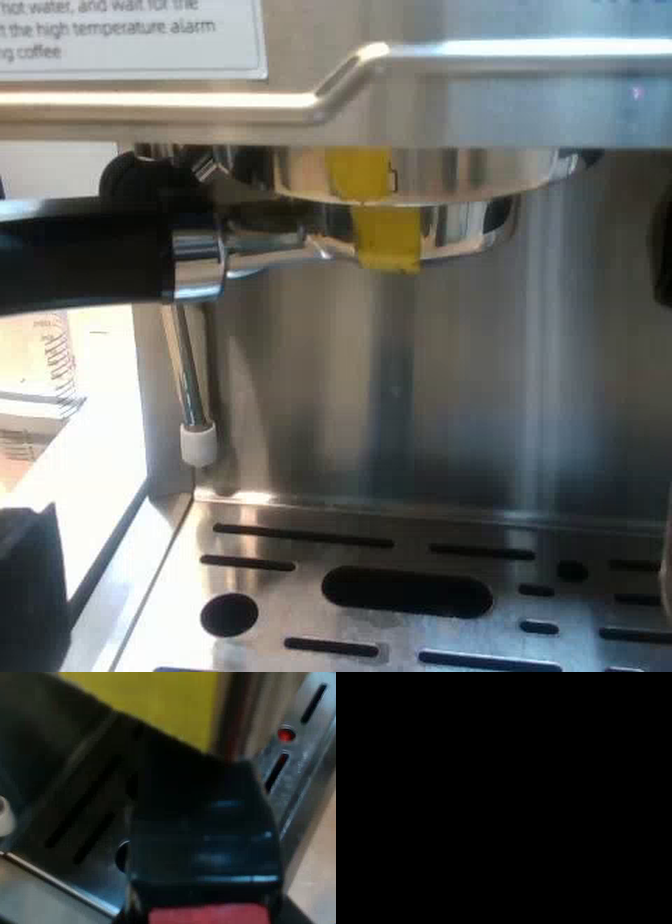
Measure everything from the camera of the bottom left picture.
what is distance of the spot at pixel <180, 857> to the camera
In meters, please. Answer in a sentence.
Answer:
Along the camera's viewing axis, the spot at pixel <180, 857> is 0.08 meters out.
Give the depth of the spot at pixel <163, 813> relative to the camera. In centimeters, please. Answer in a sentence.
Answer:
The spot at pixel <163, 813> appears at a camera distance of 8 centimeters.
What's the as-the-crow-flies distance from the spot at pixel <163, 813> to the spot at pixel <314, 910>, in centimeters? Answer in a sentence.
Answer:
The segment joining the spot at pixel <163, 813> and the spot at pixel <314, 910> has a length of 24 centimeters.
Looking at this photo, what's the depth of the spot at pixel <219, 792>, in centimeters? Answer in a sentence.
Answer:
The depth of the spot at pixel <219, 792> is 9 centimeters.
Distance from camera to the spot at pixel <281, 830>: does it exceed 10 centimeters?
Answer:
Yes
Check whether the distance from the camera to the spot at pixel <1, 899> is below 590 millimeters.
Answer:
Yes
